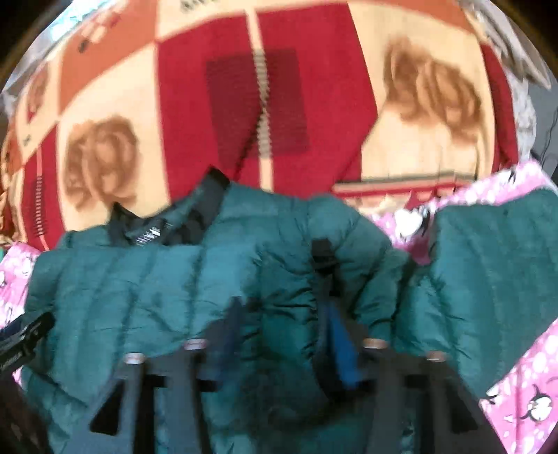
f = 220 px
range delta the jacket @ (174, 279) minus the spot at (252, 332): 1 inch
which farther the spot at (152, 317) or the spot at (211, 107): the spot at (211, 107)
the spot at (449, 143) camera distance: 8 inches
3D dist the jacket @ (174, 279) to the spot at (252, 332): 3 inches
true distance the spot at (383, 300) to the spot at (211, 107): 10 inches
